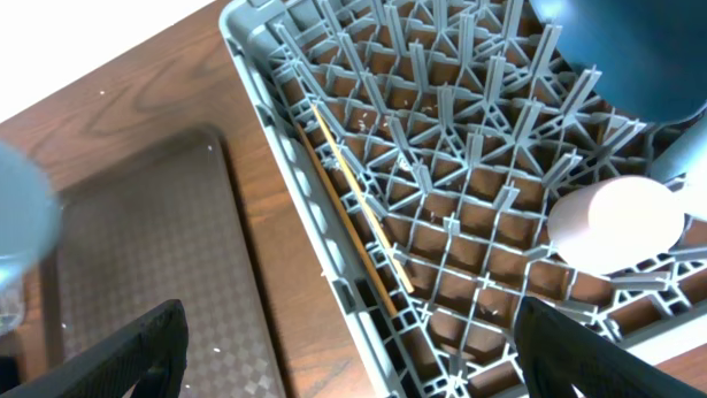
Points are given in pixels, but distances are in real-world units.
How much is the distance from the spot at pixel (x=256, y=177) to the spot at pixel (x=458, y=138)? about 24.3 centimetres
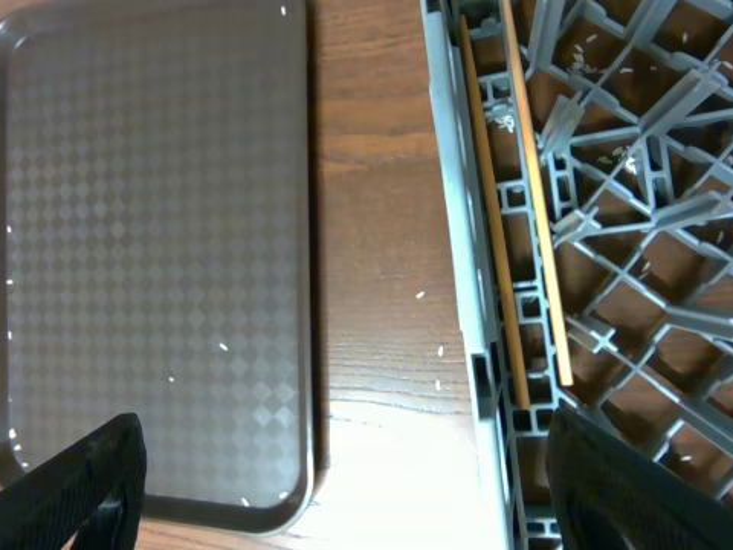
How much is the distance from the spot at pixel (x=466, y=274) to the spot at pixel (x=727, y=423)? about 17.5 centimetres
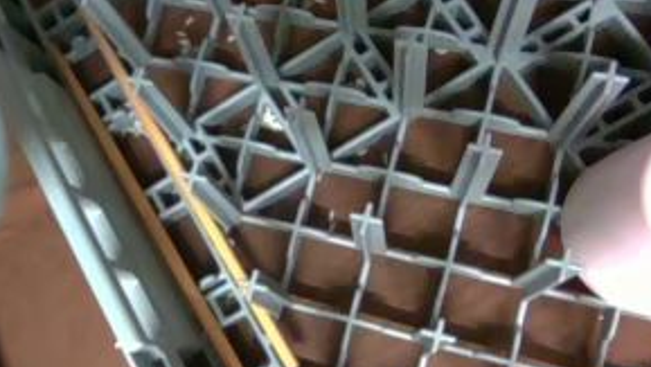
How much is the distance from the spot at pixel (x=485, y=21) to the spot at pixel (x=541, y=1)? about 2.8 centimetres
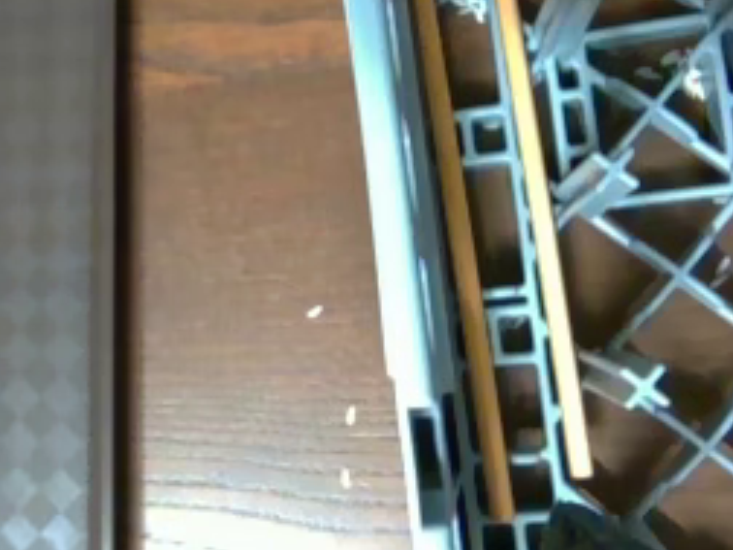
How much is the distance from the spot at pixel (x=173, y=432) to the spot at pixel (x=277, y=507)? about 4.7 centimetres
